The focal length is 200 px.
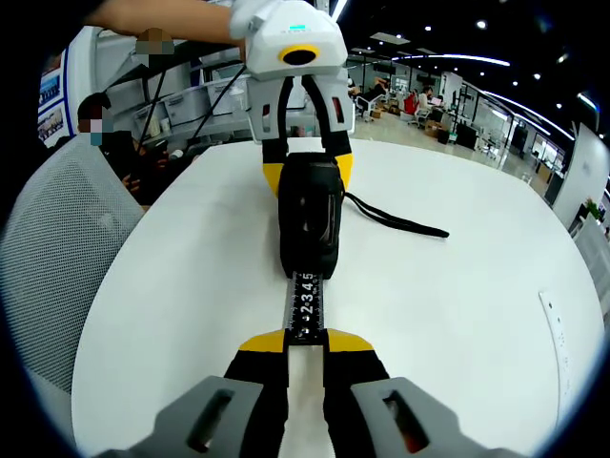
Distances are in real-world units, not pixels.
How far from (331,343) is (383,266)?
0.11 m

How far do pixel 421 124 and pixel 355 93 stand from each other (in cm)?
171.5

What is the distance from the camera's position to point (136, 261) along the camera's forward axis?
6.77 inches

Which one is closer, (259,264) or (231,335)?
(231,335)

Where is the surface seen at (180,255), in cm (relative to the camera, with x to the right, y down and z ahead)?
(-13.6, 2.1, 18.2)

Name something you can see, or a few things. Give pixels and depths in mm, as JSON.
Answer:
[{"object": "blade", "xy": [305, 303], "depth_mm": 132}]

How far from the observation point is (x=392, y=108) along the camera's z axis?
4205 mm

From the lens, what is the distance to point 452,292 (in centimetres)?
15.0

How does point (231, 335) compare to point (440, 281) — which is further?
point (440, 281)

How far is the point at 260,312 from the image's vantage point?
0.14m

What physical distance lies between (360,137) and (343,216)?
305.9 centimetres

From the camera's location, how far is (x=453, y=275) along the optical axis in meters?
0.16

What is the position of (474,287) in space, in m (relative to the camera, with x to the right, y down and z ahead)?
(0.171, 0.054, 0.151)

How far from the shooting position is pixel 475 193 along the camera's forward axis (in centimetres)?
29.3

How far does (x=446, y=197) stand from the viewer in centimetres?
26.9

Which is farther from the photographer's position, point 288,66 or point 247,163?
point 247,163

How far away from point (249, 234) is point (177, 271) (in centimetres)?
8.6

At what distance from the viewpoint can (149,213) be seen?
0.24 m
